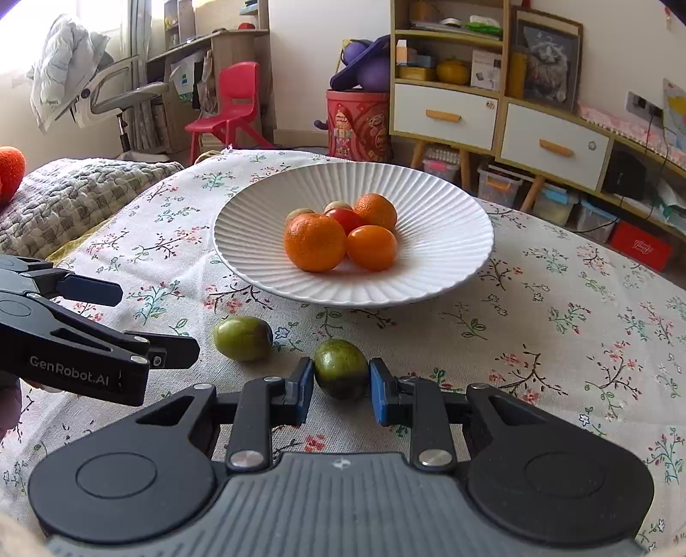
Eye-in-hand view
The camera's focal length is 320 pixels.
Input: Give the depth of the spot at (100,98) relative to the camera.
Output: 118.6 centimeters.
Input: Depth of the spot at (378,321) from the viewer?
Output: 20.0 centimeters.
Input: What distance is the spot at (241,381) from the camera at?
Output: 16.8 centimeters.
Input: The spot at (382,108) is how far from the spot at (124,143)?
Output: 141.0 centimeters.
